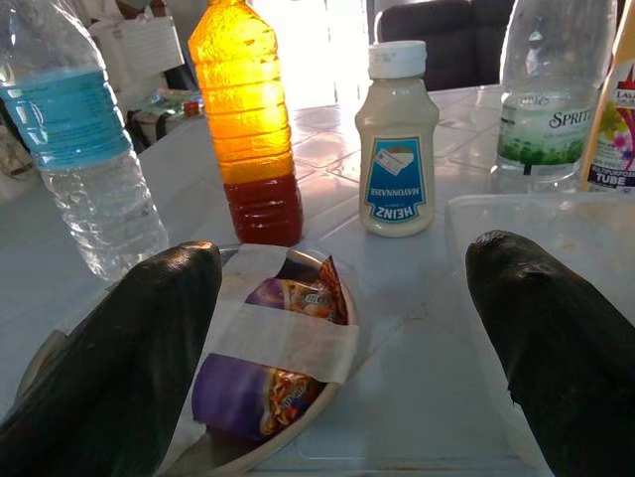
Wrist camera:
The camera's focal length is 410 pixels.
Along the camera's viewing axis, pixel [565, 106] is 27 centimeters out.
Seen from the camera, of pixel [103, 236] and pixel [188, 439] the further one is pixel [103, 236].
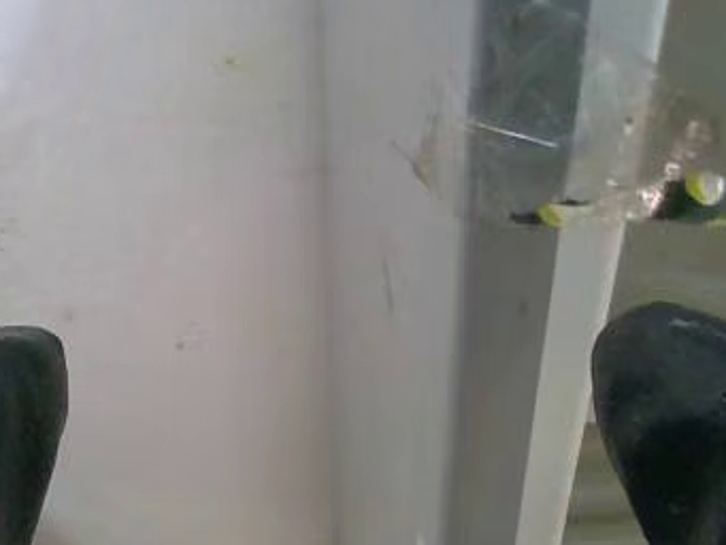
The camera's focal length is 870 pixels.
Along the camera's viewing axis, pixel [311, 137] is 64 centimeters out.
Seen from the camera, of pixel [561, 507] and pixel [688, 326] the further one is pixel [561, 507].
